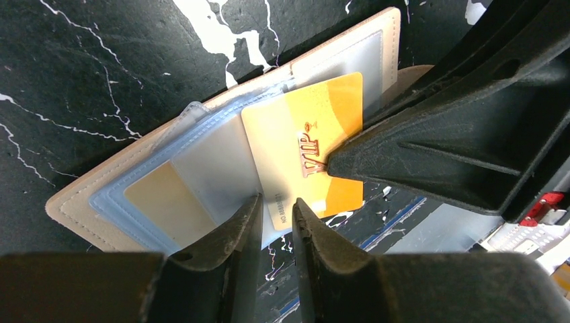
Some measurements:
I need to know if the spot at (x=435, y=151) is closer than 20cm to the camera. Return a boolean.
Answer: True
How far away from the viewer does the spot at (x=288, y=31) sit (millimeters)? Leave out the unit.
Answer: 113
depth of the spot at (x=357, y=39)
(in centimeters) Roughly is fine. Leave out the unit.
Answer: 13
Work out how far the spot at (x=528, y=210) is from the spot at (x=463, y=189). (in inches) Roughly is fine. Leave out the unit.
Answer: 1
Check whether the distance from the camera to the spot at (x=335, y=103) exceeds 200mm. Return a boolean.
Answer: False
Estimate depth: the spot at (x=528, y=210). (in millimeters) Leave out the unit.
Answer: 122
